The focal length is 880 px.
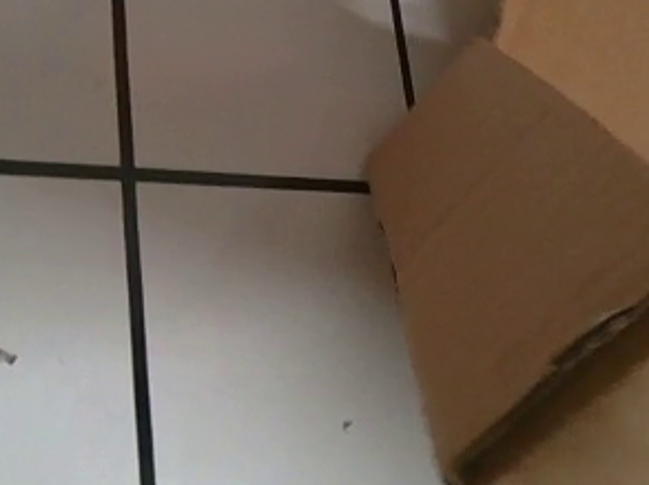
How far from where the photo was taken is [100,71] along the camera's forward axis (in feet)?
0.753

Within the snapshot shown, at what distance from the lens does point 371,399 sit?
25.2 centimetres

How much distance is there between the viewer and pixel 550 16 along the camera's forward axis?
325mm

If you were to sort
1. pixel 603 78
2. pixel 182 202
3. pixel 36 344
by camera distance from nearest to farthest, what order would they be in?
pixel 36 344, pixel 182 202, pixel 603 78

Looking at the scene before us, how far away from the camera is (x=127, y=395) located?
214 mm

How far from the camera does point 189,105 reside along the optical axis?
0.792 feet

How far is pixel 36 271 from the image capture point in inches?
8.21

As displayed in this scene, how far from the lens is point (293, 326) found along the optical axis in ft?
0.799

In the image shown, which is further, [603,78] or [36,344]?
[603,78]

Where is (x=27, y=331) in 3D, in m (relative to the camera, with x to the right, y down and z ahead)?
(-0.068, 0.020, 0.205)

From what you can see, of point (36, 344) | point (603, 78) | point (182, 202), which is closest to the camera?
point (36, 344)

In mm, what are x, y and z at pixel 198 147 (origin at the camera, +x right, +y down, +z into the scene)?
(-34, -26, 240)

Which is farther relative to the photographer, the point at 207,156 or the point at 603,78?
the point at 603,78

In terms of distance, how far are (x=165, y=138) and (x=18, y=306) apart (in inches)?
2.33

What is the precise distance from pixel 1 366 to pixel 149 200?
0.055 meters

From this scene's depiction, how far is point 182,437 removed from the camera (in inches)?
8.62

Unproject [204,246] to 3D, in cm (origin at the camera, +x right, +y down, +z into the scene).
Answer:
(-3.1, 0.1, 23.4)

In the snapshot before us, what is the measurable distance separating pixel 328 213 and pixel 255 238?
26 millimetres

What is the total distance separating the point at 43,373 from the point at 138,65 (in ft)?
0.278

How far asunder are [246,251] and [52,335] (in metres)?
0.057

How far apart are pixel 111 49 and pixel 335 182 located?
75 millimetres

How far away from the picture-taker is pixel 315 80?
26.8 cm
